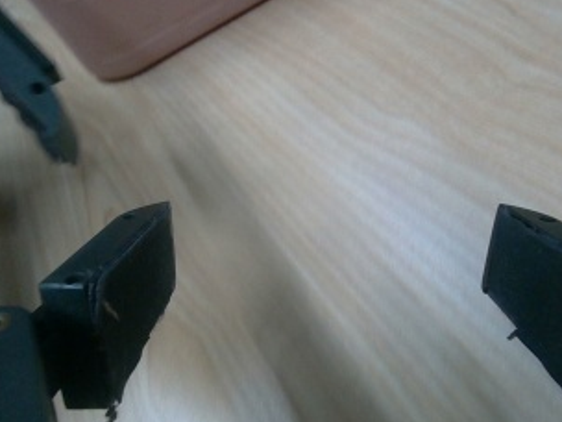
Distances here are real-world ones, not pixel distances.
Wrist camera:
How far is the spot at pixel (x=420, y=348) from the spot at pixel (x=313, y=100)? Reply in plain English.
12.5 centimeters or so.
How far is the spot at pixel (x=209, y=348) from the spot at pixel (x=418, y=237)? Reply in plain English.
8.2 centimeters or so.
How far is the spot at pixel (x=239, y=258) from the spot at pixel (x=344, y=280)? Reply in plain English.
4.1 centimeters or so.
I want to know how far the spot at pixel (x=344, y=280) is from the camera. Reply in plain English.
Its depth is about 13.9 centimeters.
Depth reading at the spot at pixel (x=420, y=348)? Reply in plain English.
I'd say 12.1 centimeters.
